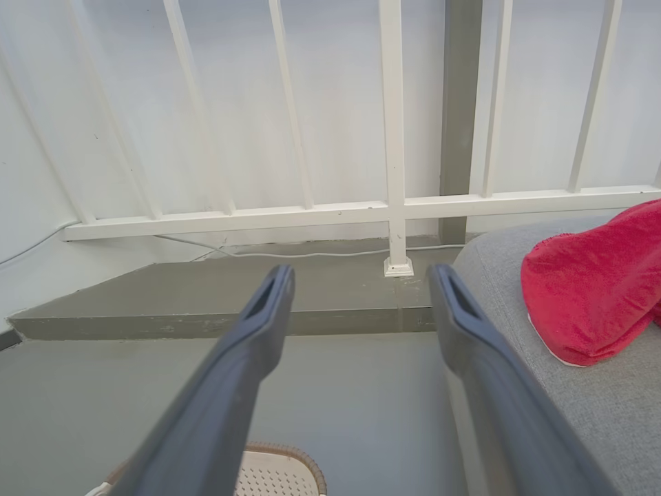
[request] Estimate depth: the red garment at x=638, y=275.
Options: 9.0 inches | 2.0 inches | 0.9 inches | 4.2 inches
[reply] 9.0 inches
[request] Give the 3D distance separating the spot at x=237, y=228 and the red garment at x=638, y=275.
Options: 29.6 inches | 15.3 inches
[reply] 29.6 inches
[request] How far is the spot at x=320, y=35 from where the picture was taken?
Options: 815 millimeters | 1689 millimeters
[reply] 815 millimeters
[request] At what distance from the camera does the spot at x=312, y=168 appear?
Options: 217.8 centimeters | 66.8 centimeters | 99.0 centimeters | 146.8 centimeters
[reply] 99.0 centimeters
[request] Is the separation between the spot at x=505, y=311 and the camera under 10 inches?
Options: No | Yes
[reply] No
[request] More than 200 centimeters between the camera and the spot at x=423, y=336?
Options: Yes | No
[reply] No
